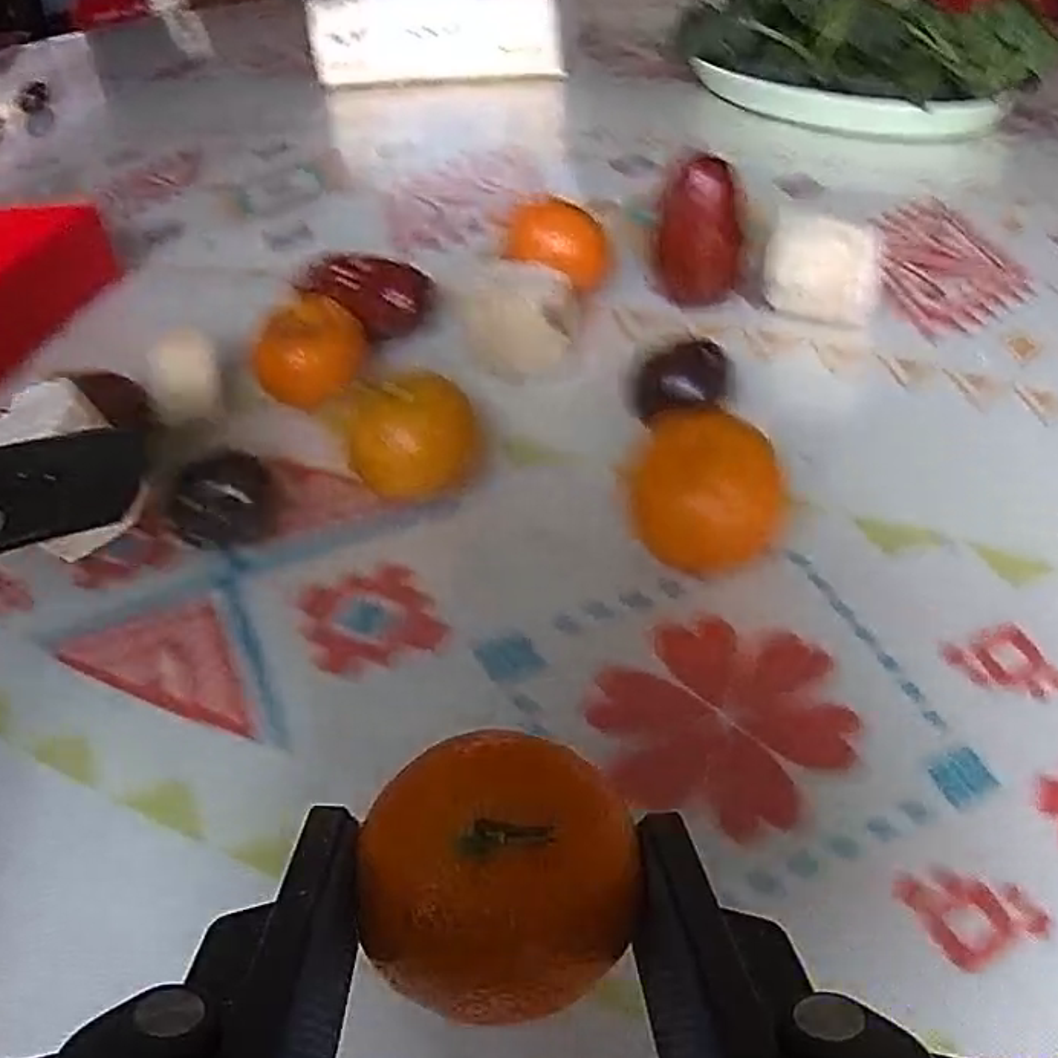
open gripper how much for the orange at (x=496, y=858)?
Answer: approx. 3.3 cm
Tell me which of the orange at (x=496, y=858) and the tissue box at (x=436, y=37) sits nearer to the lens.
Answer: the orange
